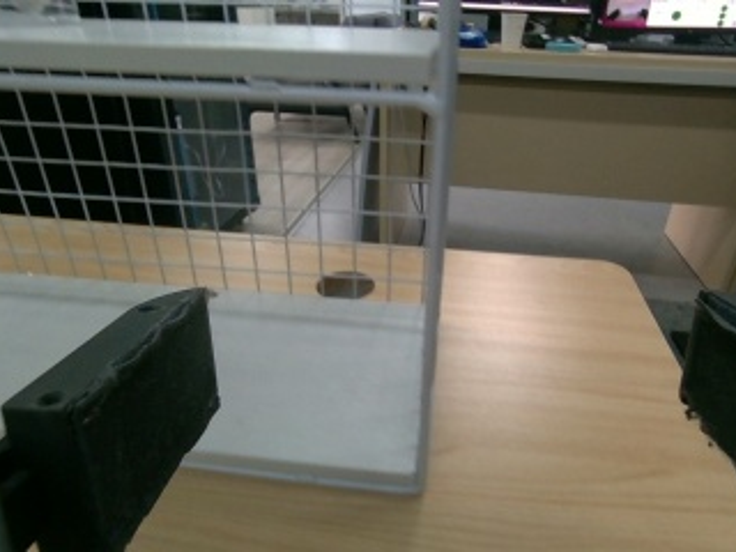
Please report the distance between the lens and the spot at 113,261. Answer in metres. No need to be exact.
0.48 m
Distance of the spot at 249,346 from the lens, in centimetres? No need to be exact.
35 cm
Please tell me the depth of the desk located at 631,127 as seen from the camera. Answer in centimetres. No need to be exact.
144 cm
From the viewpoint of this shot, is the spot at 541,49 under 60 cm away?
no
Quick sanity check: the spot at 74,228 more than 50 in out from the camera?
no
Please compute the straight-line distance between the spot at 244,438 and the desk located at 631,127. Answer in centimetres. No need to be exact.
154 cm
